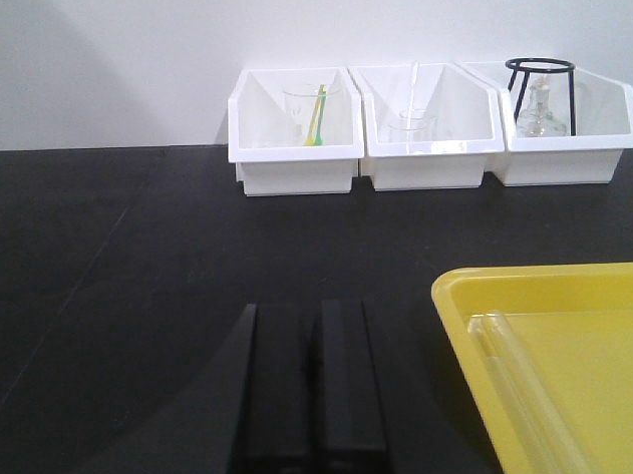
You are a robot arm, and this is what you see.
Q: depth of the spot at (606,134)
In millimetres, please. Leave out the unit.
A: 613
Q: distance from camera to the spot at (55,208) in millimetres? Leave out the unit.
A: 581
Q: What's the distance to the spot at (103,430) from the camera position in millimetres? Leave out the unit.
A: 308
